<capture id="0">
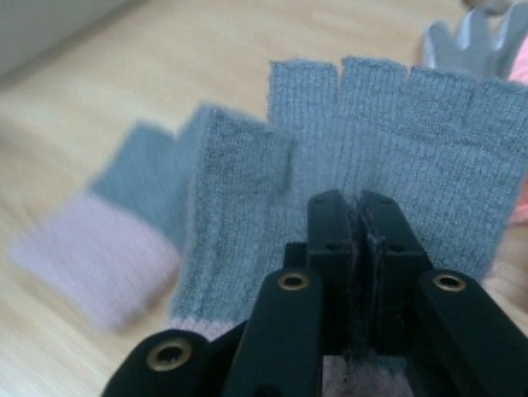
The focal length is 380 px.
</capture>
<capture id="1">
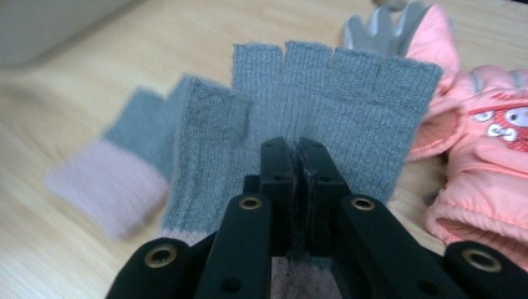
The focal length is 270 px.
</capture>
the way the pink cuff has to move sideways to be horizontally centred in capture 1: right.
